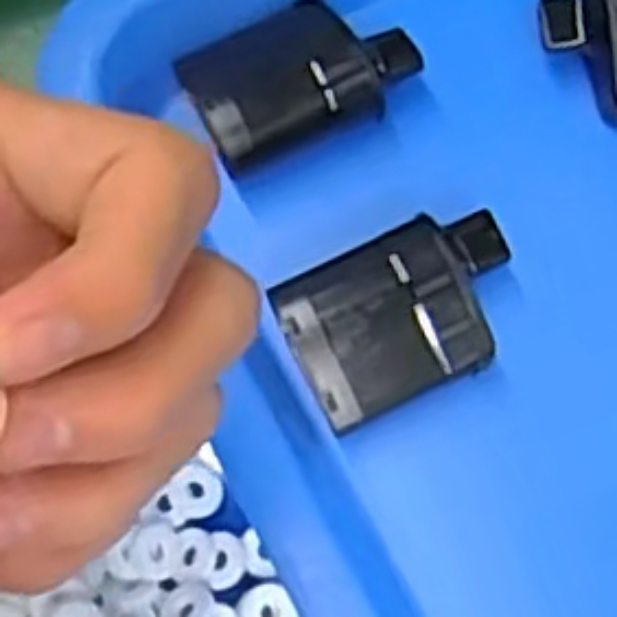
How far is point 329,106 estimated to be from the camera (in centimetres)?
30.7

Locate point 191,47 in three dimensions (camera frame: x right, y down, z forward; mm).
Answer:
(-29, -66, 319)

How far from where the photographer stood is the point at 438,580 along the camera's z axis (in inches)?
11.47

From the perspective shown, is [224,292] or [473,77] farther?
[473,77]

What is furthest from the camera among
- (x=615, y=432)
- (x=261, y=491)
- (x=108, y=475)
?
(x=615, y=432)

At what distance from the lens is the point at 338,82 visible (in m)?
0.31

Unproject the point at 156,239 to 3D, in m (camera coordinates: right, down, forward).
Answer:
(-0.021, -0.010, 0.178)

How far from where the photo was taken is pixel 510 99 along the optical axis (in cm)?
32.5

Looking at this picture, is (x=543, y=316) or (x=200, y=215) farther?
(x=543, y=316)

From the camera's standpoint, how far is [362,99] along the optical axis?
0.31 m

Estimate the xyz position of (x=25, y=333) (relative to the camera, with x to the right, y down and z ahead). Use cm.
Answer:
(-3.7, 0.3, 17.1)

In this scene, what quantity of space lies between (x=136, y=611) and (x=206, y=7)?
0.15 metres

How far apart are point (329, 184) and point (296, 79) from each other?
2.8 cm

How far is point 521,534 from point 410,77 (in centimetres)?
11.9

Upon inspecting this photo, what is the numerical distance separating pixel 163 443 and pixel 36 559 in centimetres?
2.7

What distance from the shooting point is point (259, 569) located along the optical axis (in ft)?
1.02

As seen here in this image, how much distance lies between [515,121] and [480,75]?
0.02 metres

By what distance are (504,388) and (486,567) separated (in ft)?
0.14

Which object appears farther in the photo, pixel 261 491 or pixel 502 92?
pixel 502 92

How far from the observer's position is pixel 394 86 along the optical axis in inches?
12.69

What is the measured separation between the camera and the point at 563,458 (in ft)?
0.99

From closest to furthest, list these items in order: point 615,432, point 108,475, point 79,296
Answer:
point 79,296 → point 108,475 → point 615,432

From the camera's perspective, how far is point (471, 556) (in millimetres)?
294
